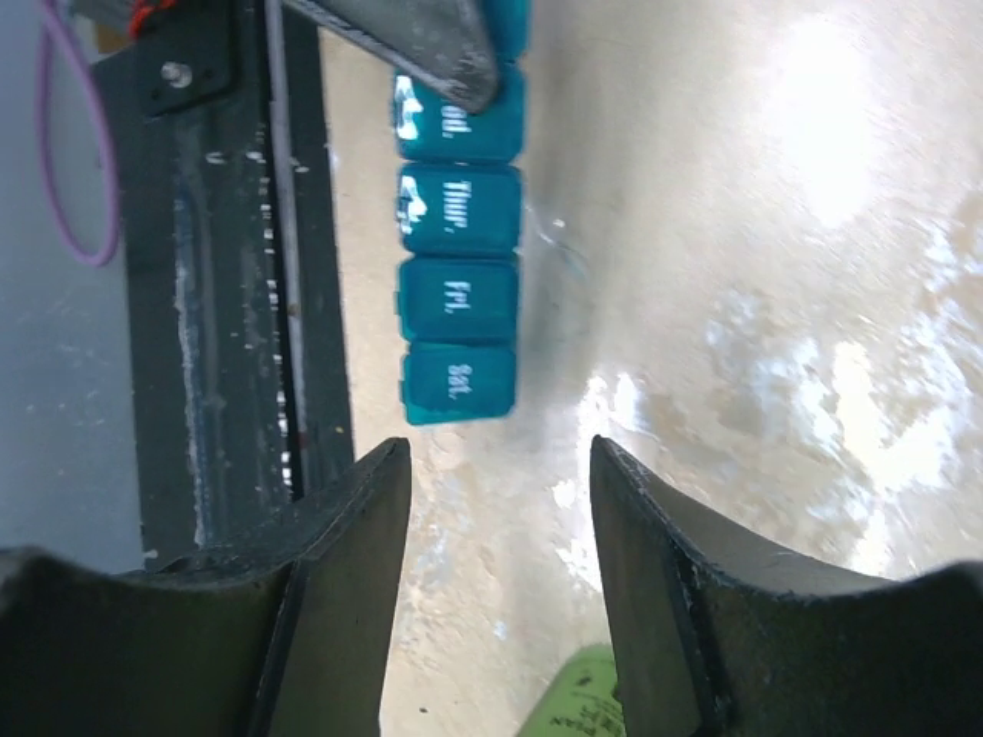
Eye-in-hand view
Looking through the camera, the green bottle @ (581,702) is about 21cm away.
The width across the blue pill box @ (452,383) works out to 3cm.
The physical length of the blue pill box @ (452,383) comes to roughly 4cm.
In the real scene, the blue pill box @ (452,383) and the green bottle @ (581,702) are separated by 12cm, point to point.
